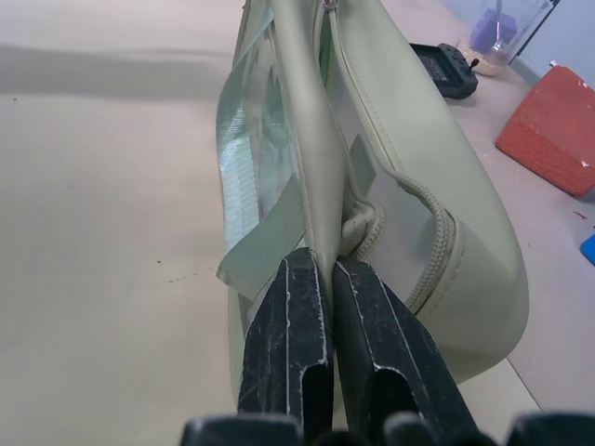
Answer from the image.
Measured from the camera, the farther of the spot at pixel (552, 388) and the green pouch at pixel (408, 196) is the spot at pixel (552, 388).
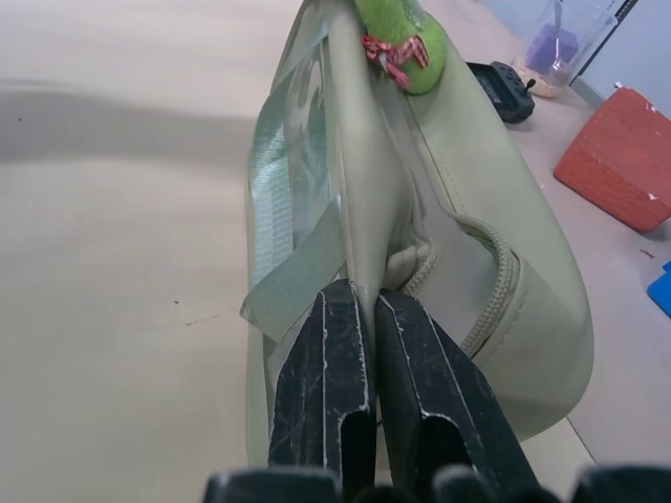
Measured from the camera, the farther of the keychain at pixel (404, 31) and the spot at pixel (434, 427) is the keychain at pixel (404, 31).
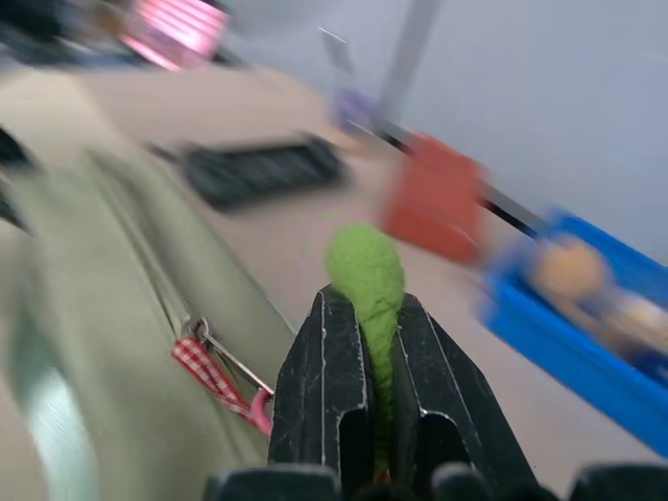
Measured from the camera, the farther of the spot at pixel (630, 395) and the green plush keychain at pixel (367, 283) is the spot at pixel (630, 395).
